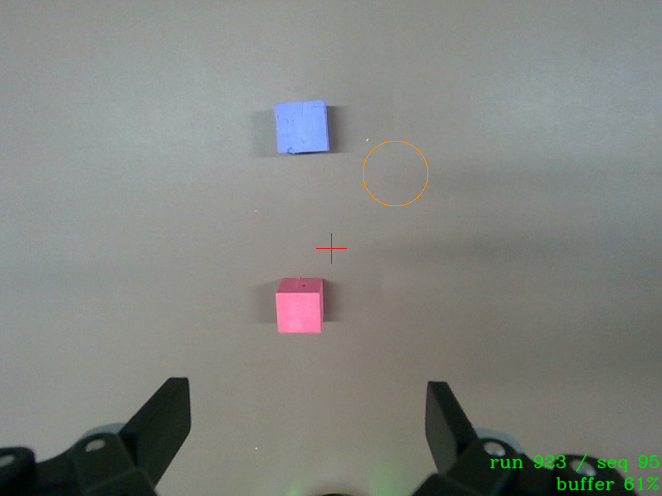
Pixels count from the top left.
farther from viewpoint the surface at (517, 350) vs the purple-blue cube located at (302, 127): the surface at (517, 350)
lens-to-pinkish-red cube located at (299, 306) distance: 21.4 inches
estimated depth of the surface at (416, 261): 22.9 inches
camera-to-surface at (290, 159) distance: 21.7 inches
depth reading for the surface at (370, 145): 21.4 inches
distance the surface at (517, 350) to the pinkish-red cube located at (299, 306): 13.6 inches
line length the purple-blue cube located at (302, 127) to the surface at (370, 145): 4.2 inches
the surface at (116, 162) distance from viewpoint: 22.0 inches
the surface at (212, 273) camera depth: 23.5 inches
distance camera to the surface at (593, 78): 20.2 inches
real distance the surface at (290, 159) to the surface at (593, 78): 16.1 inches
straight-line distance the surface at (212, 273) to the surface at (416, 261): 11.9 inches
